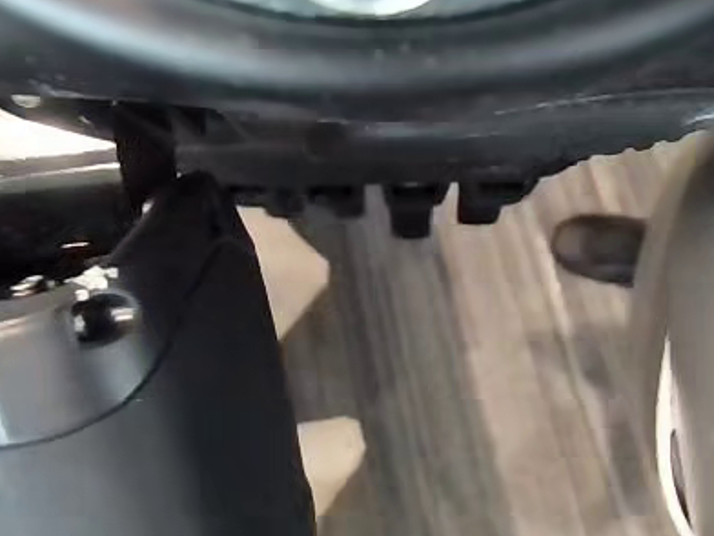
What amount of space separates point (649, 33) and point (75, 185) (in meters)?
0.060

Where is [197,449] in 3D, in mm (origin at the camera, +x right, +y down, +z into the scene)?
(-18, 20, 60)

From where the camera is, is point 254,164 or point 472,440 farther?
point 472,440

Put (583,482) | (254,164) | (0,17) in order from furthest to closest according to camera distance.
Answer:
(583,482) > (254,164) > (0,17)

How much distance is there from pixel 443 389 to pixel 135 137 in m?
0.571

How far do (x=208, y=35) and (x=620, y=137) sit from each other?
0.051 m

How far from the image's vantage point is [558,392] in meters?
0.594

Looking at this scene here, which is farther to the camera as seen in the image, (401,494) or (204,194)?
(401,494)

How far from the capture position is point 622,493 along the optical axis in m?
0.574

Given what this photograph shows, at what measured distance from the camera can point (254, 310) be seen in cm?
7.1

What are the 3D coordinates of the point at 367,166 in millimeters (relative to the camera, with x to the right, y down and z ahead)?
(1, -14, 74)

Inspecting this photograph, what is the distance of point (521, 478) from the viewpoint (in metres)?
0.582

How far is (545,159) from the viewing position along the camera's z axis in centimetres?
7.4

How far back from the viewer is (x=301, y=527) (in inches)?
3.18

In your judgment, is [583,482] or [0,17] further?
[583,482]

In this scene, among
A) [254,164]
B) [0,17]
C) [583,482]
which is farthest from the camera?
[583,482]

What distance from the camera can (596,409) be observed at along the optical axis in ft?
1.925

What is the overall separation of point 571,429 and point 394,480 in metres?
0.191

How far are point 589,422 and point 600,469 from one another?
0.156 feet

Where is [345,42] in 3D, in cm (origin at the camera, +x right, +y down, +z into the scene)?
(-0.1, -2.0, 4.9)

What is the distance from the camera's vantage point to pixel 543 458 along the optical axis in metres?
0.586

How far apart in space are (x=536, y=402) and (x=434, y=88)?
59.4 cm

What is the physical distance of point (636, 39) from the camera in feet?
0.173
